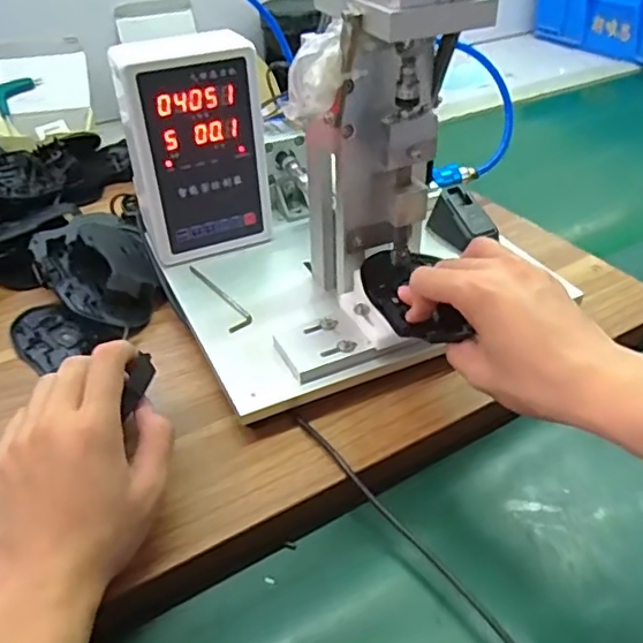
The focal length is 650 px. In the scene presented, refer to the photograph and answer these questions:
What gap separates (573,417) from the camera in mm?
348

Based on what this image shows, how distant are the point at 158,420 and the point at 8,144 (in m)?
0.603

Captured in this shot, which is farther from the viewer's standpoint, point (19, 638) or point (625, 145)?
point (625, 145)

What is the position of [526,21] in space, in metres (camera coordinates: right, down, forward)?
(0.430, -0.632, 1.371)

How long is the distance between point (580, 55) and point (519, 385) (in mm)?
1131

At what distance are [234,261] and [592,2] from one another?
102.2cm

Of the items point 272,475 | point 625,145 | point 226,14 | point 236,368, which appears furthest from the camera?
point 625,145

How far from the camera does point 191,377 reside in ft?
1.690

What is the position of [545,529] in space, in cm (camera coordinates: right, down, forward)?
(14.6, 13.6, 42.4)

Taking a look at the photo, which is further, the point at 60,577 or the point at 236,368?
the point at 236,368

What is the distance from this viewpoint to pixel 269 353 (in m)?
0.490

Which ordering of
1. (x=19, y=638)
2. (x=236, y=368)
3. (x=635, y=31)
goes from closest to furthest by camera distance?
(x=19, y=638)
(x=236, y=368)
(x=635, y=31)

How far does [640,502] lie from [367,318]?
0.738 ft

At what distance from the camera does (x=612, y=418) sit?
33.5 centimetres

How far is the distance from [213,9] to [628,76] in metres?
0.785

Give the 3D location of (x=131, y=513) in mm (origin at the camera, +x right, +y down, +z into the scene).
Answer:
(-103, 105, 356)

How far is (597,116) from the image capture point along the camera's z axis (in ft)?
4.271

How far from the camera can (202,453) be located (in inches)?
17.55

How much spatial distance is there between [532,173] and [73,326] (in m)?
1.086

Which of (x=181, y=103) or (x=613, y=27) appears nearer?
(x=181, y=103)

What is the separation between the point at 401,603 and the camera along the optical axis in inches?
15.37

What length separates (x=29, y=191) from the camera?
0.696 meters

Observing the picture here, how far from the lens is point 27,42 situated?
92.5 cm
